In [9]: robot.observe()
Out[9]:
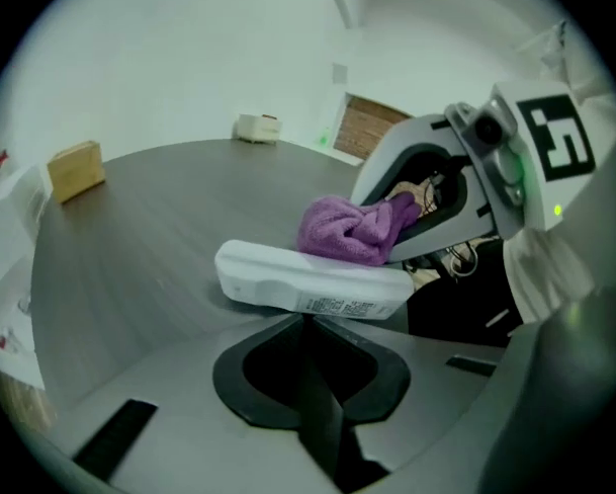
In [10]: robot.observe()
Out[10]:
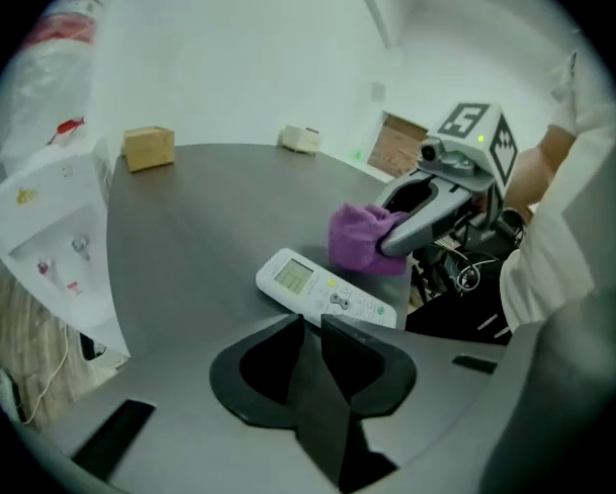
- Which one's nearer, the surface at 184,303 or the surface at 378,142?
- The surface at 184,303
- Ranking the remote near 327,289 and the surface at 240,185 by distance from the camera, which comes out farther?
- The surface at 240,185
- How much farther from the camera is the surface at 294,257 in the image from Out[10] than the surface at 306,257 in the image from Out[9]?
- 40 millimetres
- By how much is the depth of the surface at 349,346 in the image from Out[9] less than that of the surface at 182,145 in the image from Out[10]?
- 343 millimetres
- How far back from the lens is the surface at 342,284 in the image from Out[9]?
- ~102 millimetres
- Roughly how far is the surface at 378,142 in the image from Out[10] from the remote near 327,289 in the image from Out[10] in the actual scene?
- ~2117 millimetres
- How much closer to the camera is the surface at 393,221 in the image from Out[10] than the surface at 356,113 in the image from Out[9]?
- 1228 millimetres
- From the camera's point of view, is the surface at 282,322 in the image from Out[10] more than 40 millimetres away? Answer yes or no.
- Yes
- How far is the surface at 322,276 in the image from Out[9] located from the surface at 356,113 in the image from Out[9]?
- ~2083 millimetres
